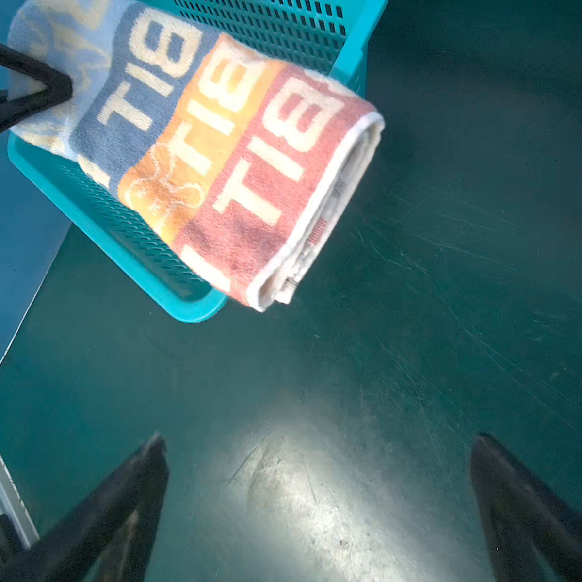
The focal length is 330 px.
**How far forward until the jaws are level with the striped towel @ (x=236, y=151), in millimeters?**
174

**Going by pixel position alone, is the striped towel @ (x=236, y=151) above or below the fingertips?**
above

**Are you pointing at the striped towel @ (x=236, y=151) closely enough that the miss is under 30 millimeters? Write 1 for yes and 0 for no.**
0

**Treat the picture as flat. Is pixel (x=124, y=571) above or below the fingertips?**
below

